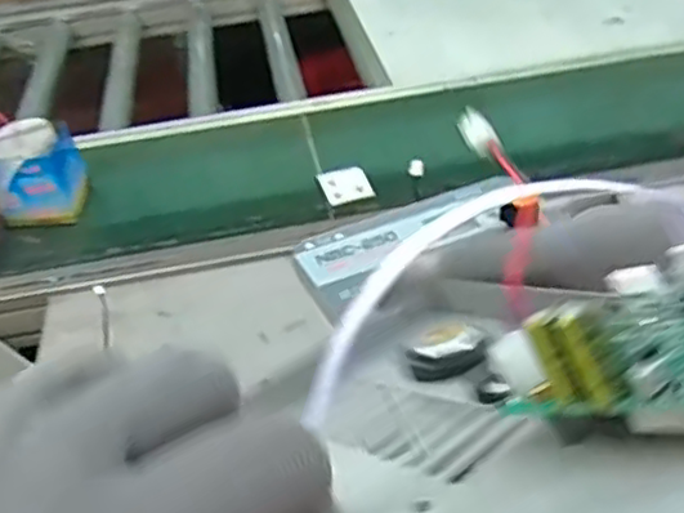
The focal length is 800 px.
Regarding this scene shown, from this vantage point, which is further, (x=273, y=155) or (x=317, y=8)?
(x=317, y=8)

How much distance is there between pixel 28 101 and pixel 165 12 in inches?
14.68

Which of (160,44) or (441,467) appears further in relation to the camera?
(160,44)

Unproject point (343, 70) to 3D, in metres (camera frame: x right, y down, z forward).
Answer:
(0.003, -0.409, 1.761)

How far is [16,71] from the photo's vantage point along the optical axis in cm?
166.8

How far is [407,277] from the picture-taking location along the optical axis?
1.035 ft

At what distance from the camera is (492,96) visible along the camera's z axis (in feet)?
3.951

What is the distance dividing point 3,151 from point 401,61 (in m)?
0.658

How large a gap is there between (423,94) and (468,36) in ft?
0.785

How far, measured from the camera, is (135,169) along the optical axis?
3.631 ft

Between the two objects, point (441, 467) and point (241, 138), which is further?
point (241, 138)

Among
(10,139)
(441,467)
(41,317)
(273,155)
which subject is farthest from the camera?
(273,155)

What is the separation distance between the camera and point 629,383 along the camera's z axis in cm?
16.6

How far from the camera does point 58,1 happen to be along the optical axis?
1717 millimetres

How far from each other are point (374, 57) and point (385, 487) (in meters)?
1.224

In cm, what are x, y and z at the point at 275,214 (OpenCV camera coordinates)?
(-8.5, -5.3, 101.5)

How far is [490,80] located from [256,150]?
372 mm

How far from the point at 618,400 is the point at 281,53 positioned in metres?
1.419

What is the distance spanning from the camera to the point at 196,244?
0.980m

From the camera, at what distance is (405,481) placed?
0.214 m

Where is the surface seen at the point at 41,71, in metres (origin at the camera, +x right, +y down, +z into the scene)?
(-0.585, -0.360, 1.564)

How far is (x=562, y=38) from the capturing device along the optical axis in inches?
52.93

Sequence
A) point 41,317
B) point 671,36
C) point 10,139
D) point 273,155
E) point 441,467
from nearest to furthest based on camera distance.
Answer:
point 441,467, point 41,317, point 10,139, point 273,155, point 671,36
